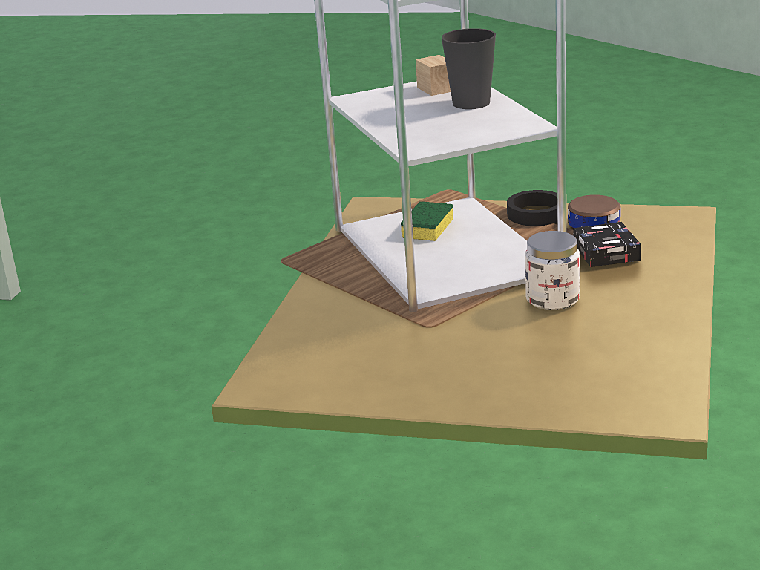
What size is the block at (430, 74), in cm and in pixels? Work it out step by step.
Real size: about 6.1 cm
Edges: (428, 57), (434, 94)
Apparent size = sqrt((434 - 428)^2 + (94 - 57)^2) = 37 px
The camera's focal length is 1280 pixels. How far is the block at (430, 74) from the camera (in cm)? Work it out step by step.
Depth = focal length * real size / apparent size = 1280 * 6.1 / 37 = 211.0 cm
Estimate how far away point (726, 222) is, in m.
3.97
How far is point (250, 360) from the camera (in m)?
1.76
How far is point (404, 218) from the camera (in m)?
1.78
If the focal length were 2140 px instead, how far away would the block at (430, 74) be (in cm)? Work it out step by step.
Depth = focal length * real size / apparent size = 2140 * 6.1 / 37 = 352.8 cm
